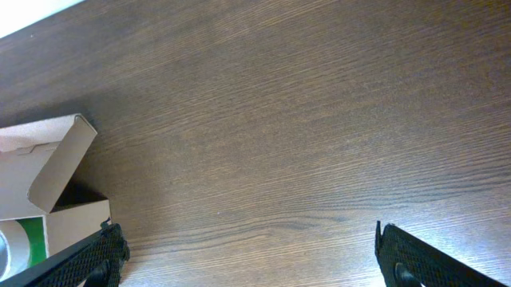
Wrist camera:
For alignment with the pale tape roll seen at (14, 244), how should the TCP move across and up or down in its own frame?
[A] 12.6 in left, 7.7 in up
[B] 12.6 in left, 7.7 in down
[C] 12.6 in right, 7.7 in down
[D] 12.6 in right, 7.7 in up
B
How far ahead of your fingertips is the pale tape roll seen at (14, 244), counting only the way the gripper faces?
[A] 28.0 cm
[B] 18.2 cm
B
